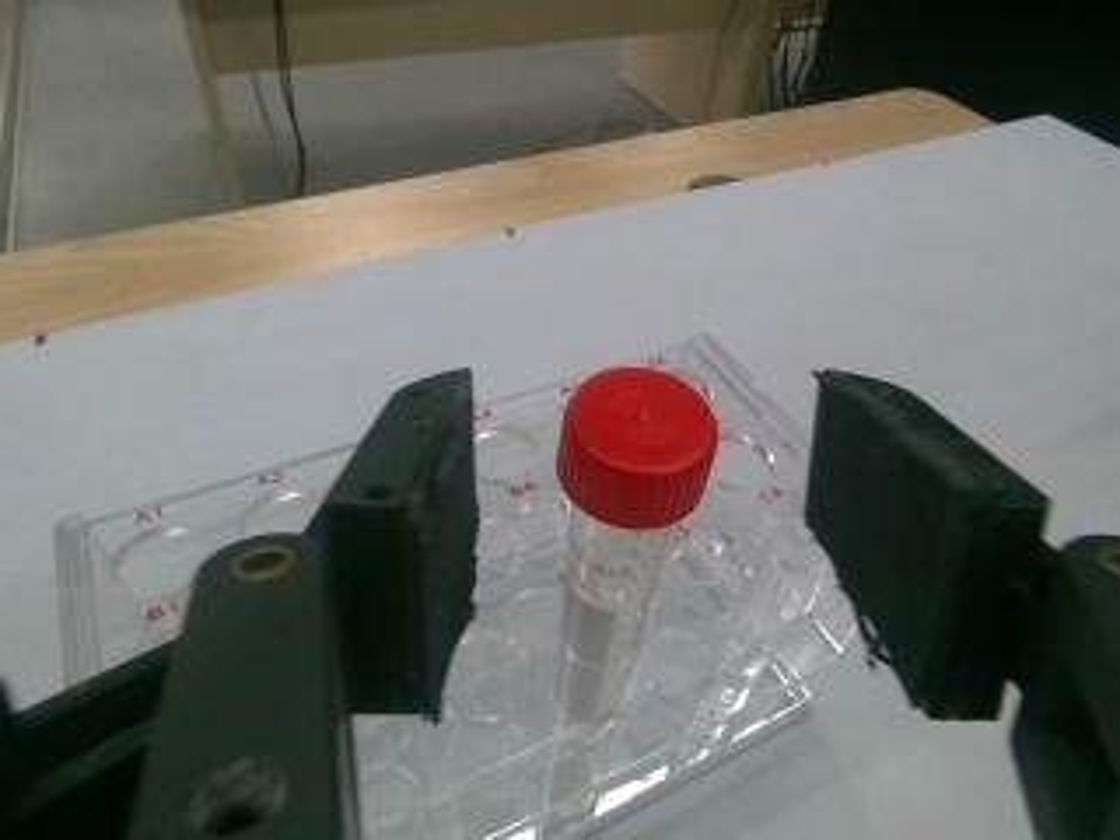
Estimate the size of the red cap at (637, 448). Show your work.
Actual size ≈ 2.2 cm
Edges: (637, 369), (637, 526)
Size in pixels = 526 - 369 = 157 px
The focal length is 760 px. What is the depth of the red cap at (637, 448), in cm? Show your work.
Distance from the camera = focal length · actual size / size in pixels = 760 · 2.2 / 157 = 10.6 cm
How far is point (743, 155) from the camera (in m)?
0.481
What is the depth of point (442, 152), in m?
1.850
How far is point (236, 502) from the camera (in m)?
0.158
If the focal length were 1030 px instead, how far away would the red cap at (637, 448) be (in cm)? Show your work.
Distance from the camera = focal length · actual size / size in pixels = 1030 · 2.2 / 157 = 14.4 cm
